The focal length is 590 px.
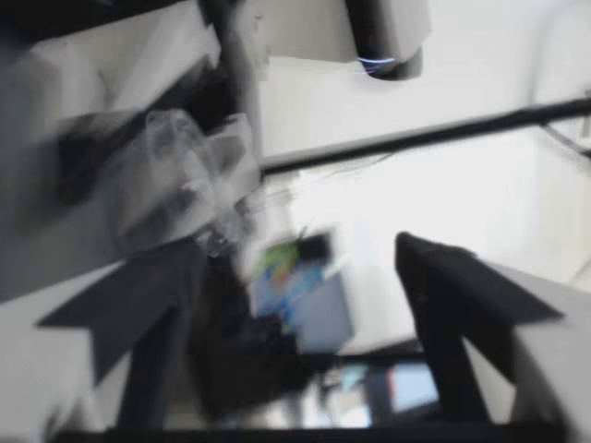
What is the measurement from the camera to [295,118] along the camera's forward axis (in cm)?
104.6

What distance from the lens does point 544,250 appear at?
1.353 metres

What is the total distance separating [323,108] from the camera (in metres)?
1.051

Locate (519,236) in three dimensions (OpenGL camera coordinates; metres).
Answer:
(0.461, -0.041, -1.322)

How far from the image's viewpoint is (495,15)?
1073 millimetres

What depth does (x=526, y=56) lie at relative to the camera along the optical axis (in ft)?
3.694

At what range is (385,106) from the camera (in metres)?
1.083

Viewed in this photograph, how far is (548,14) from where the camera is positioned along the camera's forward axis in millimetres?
1099

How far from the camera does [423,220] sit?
4.103ft

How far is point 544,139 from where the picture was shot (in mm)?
1239

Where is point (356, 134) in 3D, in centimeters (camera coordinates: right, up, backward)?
(7.9, 15.6, -109.0)
